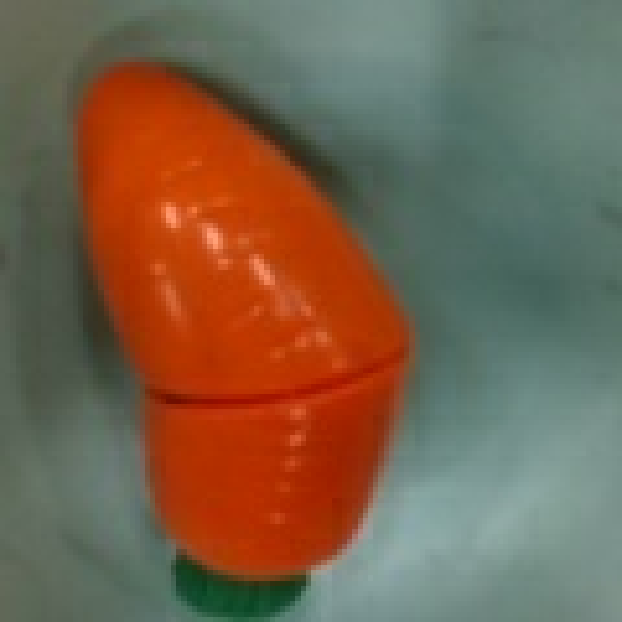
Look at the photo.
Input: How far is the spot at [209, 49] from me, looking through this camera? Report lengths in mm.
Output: Maybe 100 mm.
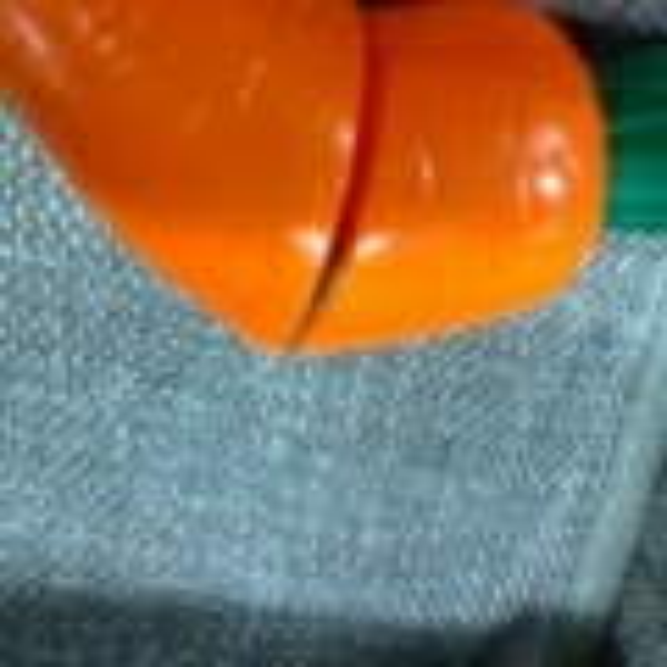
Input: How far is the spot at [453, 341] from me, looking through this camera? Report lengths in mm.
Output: Maybe 119 mm.
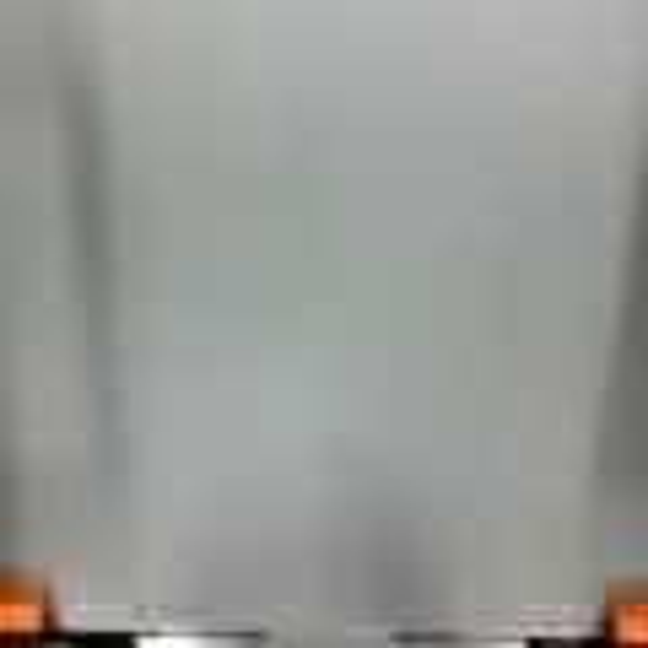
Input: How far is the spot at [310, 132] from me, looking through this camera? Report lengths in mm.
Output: Maybe 303 mm.
